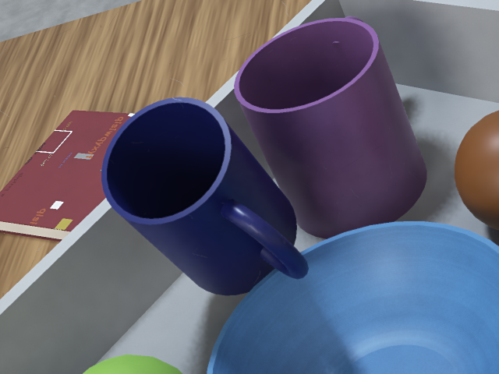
the mug at [178, 174] real width: 7 cm
the mug at [178, 174] length estimate: 11 cm
the mug at [178, 174] observed depth: 64 cm
